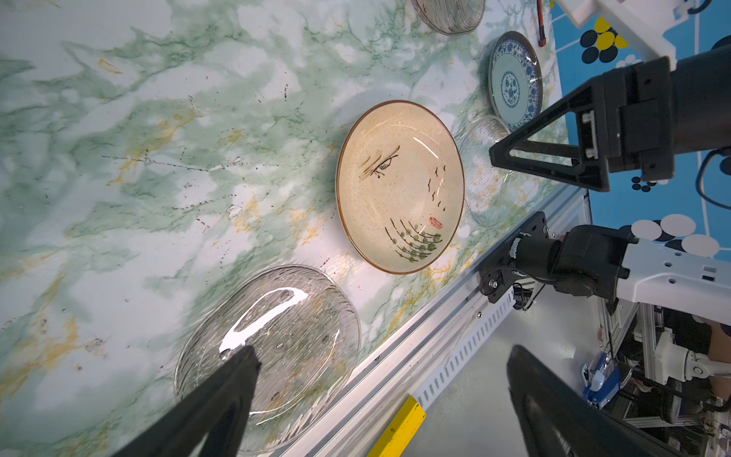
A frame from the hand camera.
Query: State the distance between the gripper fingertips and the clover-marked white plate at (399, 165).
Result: 23.5cm
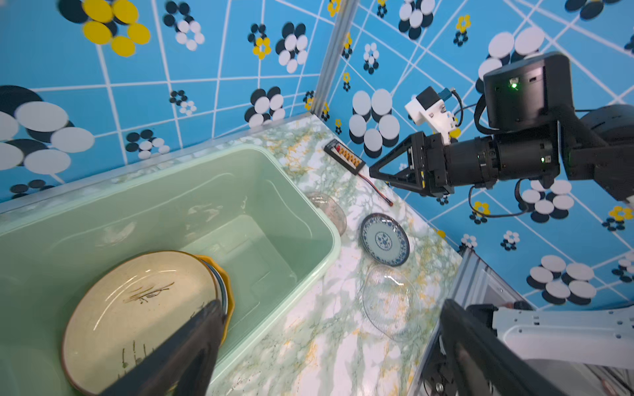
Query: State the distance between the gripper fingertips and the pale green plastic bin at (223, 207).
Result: 42.9cm
